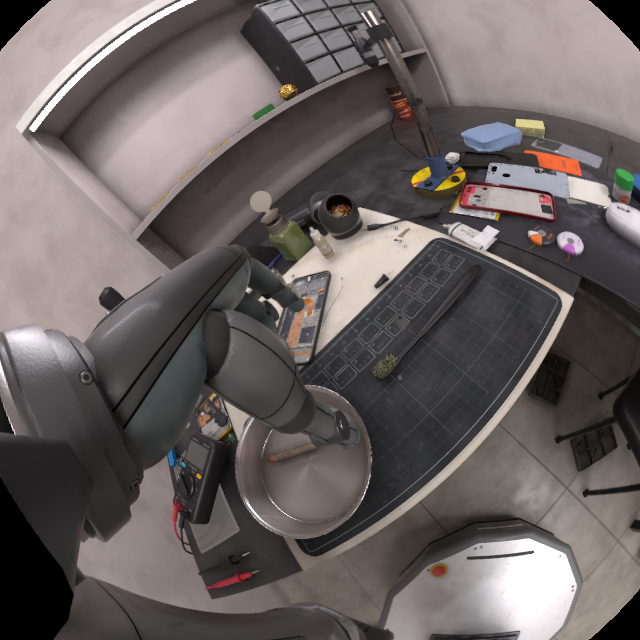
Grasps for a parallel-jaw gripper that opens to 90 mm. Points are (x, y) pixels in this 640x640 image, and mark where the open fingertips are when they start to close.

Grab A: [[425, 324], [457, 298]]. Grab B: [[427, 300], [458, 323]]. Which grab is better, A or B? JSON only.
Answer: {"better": "B", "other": "too_narrow"}

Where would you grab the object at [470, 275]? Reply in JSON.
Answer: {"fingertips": [[426, 312], [443, 325]]}

